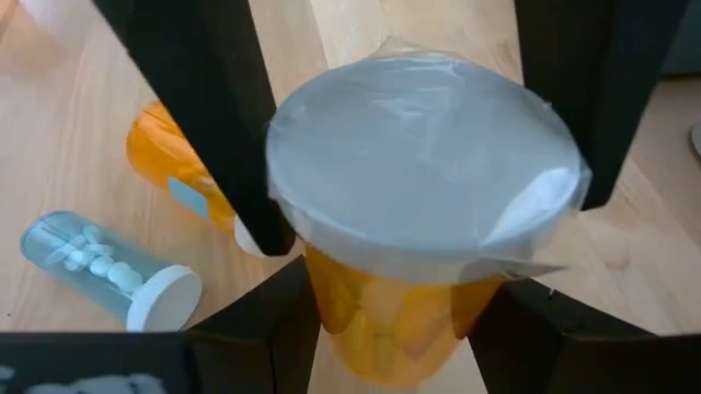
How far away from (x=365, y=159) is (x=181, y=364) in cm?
3.2

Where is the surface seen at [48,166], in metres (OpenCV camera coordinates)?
(-0.142, -0.015, 0.165)

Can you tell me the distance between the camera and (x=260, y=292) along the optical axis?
0.241 feet

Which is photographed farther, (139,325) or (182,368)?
(139,325)

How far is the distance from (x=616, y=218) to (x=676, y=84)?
0.117m

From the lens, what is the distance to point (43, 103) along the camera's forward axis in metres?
0.185

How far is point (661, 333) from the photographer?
136mm

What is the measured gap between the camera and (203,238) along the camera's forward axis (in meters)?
0.150

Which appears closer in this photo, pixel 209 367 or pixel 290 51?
pixel 209 367

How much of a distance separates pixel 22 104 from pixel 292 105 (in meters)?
0.210

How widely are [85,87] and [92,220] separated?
0.098m

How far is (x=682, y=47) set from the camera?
7.39 inches

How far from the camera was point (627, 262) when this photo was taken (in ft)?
0.496

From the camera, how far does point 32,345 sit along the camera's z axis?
0.035 m

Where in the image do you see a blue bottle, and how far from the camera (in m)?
(104, 268), 0.123 m

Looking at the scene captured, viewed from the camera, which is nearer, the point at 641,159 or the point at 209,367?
the point at 209,367

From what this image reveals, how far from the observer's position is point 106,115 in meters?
0.183

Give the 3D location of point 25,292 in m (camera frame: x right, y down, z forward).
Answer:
(-0.125, 0.036, 0.135)
